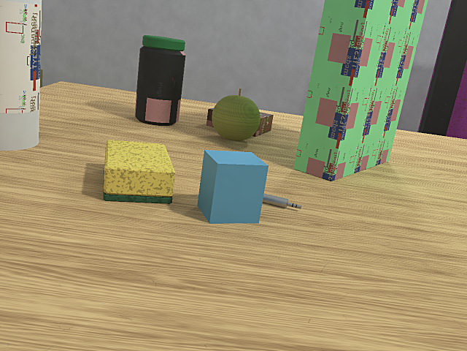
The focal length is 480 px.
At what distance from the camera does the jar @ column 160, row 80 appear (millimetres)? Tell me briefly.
The jar @ column 160, row 80 appears at a camera distance of 699mm.

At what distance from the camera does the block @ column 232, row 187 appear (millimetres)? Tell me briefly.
The block @ column 232, row 187 appears at a camera distance of 395mm.

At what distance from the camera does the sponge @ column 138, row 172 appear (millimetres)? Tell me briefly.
The sponge @ column 138, row 172 appears at a camera distance of 411mm.

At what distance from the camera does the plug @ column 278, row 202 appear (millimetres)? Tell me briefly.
The plug @ column 278, row 202 appears at a camera distance of 456mm.

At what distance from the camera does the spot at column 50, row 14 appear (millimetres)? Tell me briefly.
The spot at column 50, row 14 appears at a camera distance of 3815mm.

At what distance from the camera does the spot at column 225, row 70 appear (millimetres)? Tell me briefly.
The spot at column 225, row 70 appears at a camera distance of 3669mm.

